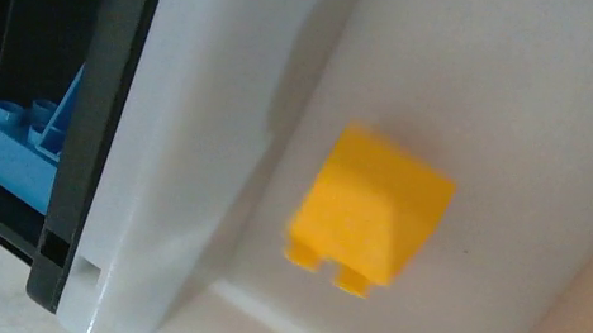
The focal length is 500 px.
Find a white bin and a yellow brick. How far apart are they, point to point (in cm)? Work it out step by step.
White bin: pixel (537, 96), depth ~ 13.8 cm
Yellow brick: pixel (371, 210), depth ~ 13.3 cm
Gap in the image plane ~ 5.7 cm
Depth gap = 13.8 - 13.3 = 0.5 cm
Distance = sqrt(gap in the image plane**2 + depth gap**2) = sqrt(5.7**2 + 0.5**2) = 5.7 cm
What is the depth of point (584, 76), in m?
0.133
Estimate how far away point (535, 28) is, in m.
0.133
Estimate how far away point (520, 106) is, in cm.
14.0
